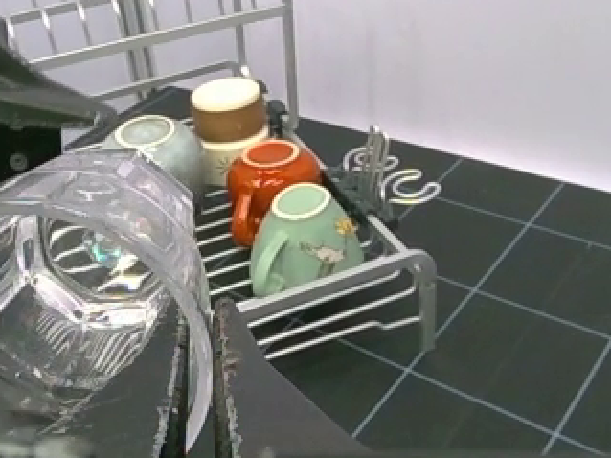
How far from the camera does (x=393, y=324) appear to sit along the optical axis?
572mm

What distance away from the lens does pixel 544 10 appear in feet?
2.305

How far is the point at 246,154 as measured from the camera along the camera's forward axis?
2.117ft

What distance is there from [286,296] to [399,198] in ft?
0.559

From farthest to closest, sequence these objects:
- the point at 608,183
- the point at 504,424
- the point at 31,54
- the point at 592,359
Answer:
the point at 31,54 > the point at 608,183 > the point at 592,359 > the point at 504,424

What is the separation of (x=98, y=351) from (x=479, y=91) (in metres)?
0.673

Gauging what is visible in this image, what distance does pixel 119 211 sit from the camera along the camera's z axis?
13.8cm

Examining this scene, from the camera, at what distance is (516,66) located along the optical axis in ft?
2.443

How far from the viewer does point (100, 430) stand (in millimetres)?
84

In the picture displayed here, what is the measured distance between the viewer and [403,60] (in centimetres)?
81.4

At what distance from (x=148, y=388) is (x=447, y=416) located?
18.13 inches

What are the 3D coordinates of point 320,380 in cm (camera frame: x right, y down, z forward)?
(1.0, 11.3, 56.4)

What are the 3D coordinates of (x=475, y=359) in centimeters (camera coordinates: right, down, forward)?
(12.5, 9.7, 57.4)

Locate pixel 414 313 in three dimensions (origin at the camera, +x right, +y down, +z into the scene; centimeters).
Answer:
(8.3, 6.6, 60.0)

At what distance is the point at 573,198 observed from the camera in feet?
2.408

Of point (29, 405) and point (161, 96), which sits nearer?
point (29, 405)

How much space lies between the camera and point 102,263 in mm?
183

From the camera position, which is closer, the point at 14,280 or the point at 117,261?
the point at 14,280

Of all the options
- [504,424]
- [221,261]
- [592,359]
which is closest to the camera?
[504,424]

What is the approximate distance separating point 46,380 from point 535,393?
0.450 m

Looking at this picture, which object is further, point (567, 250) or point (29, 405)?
point (567, 250)

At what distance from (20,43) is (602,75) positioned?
0.630 m

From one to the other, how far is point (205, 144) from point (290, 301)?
0.242 metres
